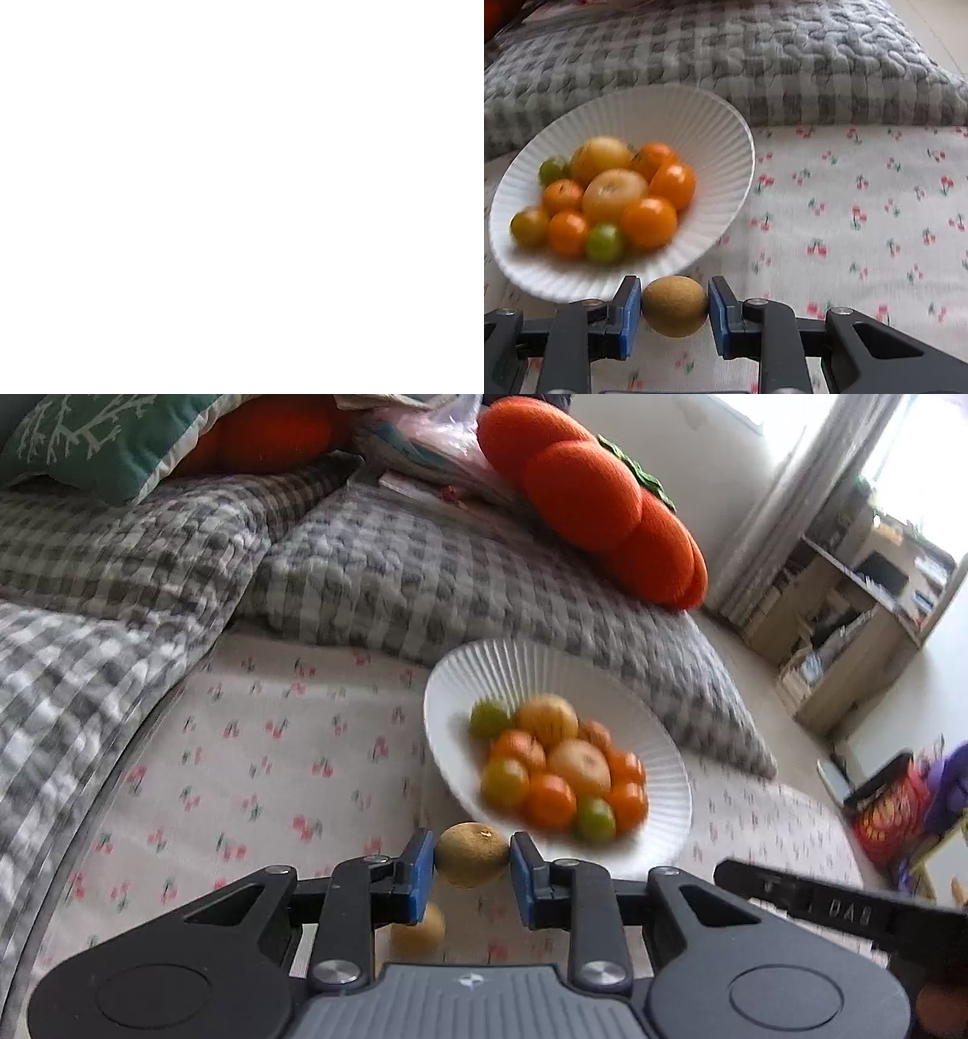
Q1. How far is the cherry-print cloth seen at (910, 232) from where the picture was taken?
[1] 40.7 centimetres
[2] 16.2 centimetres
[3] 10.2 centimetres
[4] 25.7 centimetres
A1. [4] 25.7 centimetres

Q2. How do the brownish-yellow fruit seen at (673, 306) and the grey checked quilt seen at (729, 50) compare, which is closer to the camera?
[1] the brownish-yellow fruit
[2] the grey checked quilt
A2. [1] the brownish-yellow fruit

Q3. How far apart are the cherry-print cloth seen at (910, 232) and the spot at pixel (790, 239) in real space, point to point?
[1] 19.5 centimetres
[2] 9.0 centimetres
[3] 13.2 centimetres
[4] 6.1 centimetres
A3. [2] 9.0 centimetres

